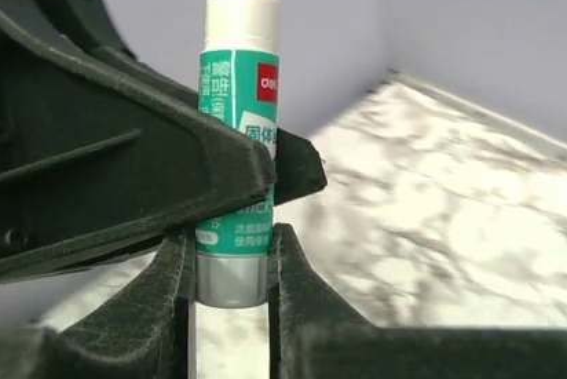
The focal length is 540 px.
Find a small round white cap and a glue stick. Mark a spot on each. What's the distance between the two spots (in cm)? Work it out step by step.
Small round white cap: at (244, 13), depth: about 12.3 cm
Glue stick: at (238, 58), depth: about 12.2 cm
Difference in the image plane: about 1.1 cm
Depth difference = 12.3 - 12.2 = 0.1 cm
Distance = sqrt(difference in the image plane^2 + depth difference^2) = sqrt(1.1^2 + 0.1^2) = 1.1 cm
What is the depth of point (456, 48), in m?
0.755
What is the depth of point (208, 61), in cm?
12.6
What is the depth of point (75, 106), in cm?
13.6
